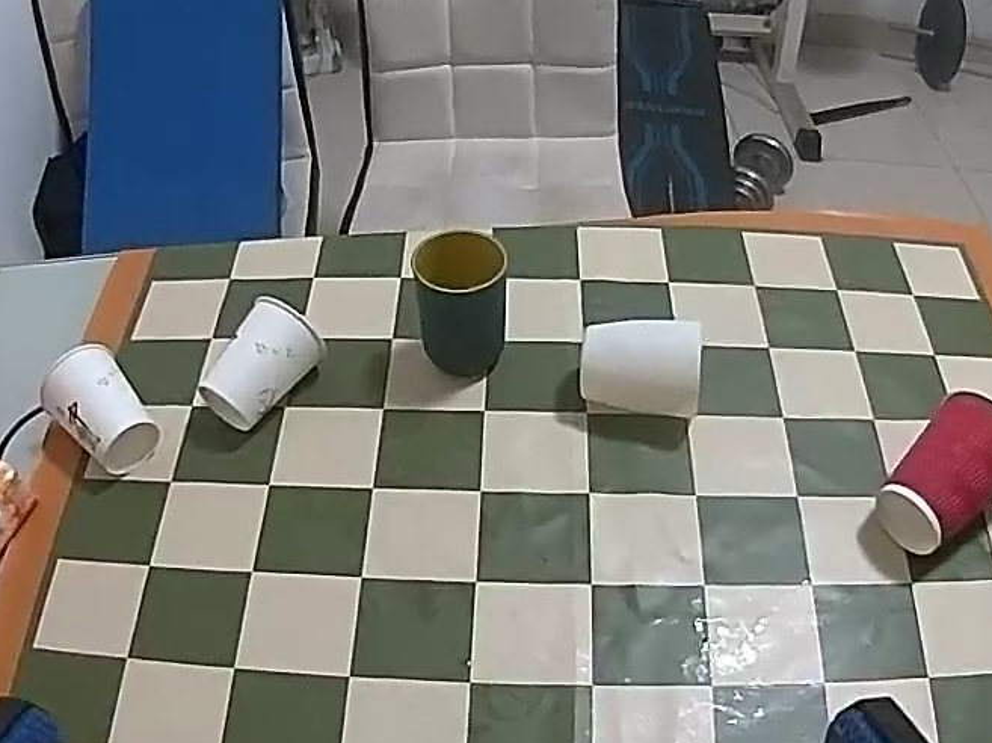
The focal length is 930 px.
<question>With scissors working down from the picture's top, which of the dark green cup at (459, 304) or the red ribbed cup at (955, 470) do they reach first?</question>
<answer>the dark green cup</answer>
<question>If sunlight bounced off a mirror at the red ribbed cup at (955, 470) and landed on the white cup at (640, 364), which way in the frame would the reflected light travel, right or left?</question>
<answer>left</answer>
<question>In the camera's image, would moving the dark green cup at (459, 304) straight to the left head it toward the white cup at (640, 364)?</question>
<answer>no</answer>
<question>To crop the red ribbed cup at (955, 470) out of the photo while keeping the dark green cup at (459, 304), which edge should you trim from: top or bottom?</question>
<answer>bottom</answer>
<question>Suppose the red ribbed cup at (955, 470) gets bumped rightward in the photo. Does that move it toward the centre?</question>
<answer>no</answer>
